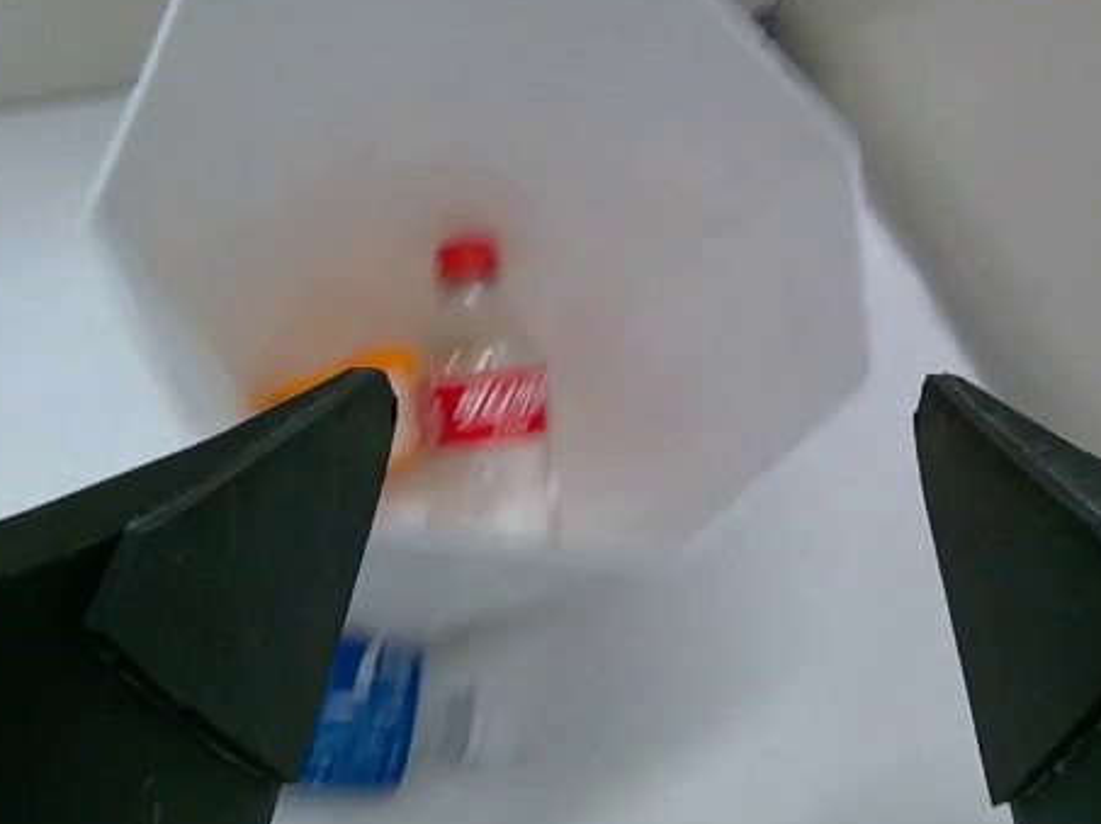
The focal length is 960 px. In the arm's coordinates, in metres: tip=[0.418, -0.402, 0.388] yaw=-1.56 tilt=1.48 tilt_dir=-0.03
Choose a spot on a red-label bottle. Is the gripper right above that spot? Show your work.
Red-label bottle: at (484, 412)
Spot straight below the gripper: (372, 710)
Gap right in the picture ≈ 0.031 m
Gap up in the picture ≈ 0.145 m
Picture right, in the arm's axes = (cos(yaw), sin(yaw)) = (cos(-1.56), sin(-1.56)) = (0.011, -1.000)
Picture up, in the arm's axes = (-sin(yaw), cos(yaw)) = (1.000, 0.011)
Move = gap right * picture right + gap up * picture up = 0.031 * (0.011, -1.000) + 0.145 * (1.000, 0.011) = (0.145, -0.029) m
Target = tip + move = (0.418, -0.402) + (0.145, -0.029) = (0.563, -0.431) m
Length of the move = sqrt(0.145^2 + (-0.029)^2) = 0.148 m
Lined up (within 0.02 m)? 0.148 >= 0.02, so no
